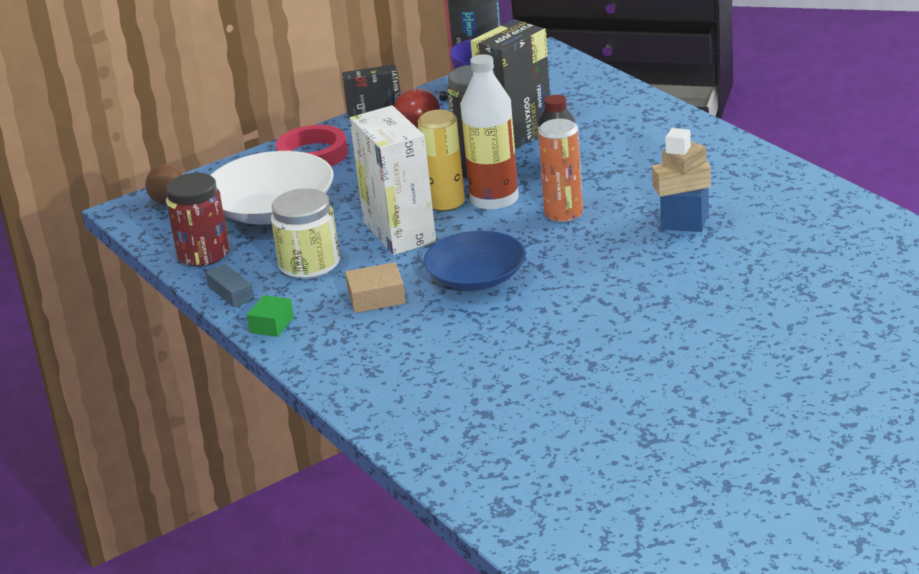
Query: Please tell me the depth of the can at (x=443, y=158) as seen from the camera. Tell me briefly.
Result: About 254 cm.
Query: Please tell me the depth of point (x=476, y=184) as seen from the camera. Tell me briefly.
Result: About 257 cm.
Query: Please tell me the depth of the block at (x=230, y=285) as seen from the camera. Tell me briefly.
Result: About 242 cm.
